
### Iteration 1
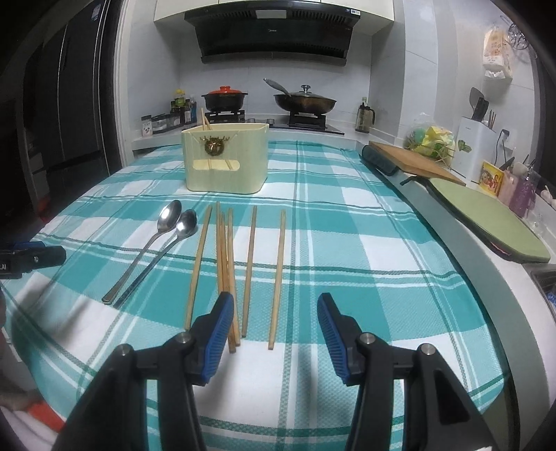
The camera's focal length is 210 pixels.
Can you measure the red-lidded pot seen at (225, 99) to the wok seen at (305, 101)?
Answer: 39.7 cm
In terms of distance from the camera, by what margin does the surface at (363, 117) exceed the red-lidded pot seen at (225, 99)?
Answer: 15.7 cm

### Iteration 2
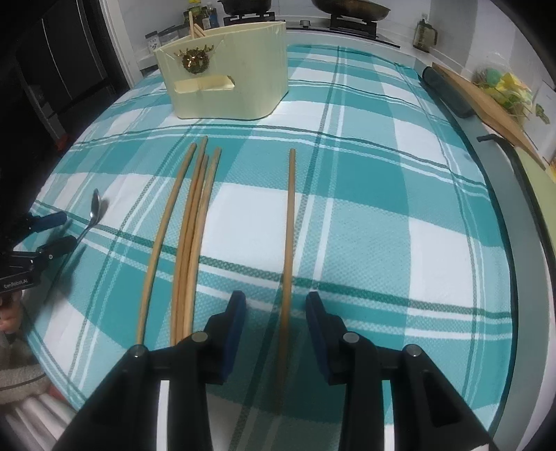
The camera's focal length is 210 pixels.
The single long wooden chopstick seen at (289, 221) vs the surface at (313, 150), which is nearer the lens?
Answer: the single long wooden chopstick seen at (289, 221)
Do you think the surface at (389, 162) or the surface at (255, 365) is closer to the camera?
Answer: the surface at (255, 365)
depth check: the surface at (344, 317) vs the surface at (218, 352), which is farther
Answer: the surface at (344, 317)
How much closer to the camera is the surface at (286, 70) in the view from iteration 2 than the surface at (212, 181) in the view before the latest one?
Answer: 14.8 cm

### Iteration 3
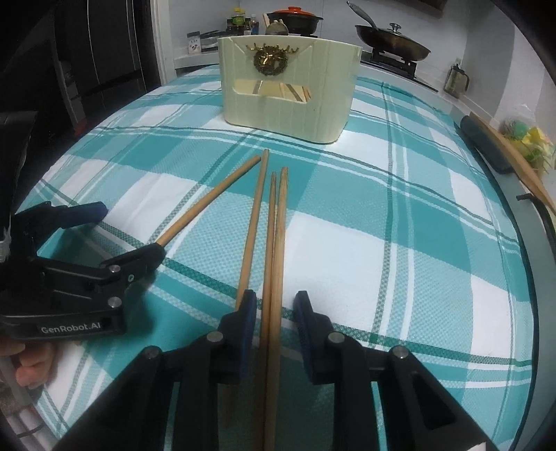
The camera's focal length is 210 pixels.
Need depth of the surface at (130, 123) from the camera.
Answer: 28.8 cm

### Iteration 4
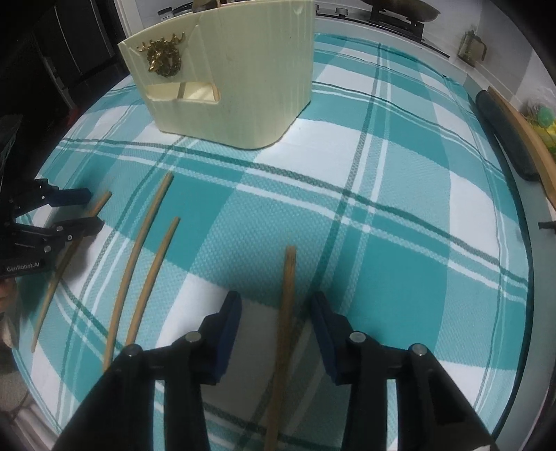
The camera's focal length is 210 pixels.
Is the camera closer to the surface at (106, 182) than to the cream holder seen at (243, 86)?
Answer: no
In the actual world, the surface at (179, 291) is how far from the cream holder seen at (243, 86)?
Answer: 14.3 cm
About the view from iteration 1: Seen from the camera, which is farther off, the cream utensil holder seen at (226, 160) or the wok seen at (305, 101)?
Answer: the wok
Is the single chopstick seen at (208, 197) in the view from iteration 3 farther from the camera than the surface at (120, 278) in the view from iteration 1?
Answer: no
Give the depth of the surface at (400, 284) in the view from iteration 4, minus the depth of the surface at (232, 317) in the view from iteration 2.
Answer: 2.4 cm
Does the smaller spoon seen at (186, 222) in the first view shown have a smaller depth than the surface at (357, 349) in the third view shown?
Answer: no
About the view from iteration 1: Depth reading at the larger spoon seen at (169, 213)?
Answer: 29.6 cm
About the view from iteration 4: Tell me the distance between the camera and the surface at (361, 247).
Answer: 13.3 cm
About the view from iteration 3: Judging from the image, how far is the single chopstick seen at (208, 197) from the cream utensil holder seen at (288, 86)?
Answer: 14.8 cm
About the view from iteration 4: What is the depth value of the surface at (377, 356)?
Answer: 6.5 cm
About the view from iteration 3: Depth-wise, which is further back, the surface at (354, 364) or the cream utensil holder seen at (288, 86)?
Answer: the cream utensil holder seen at (288, 86)
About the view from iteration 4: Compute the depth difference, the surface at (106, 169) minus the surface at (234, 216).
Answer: 3.6 cm
